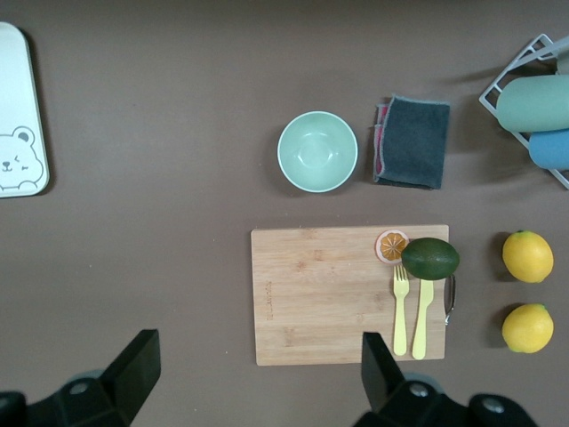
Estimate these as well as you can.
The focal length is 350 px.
Along the approach axis only, how far from the fingertips to the orange slice? 40 centimeters.
L/R offset to the orange slice from the tips? 19 centimeters to the right.
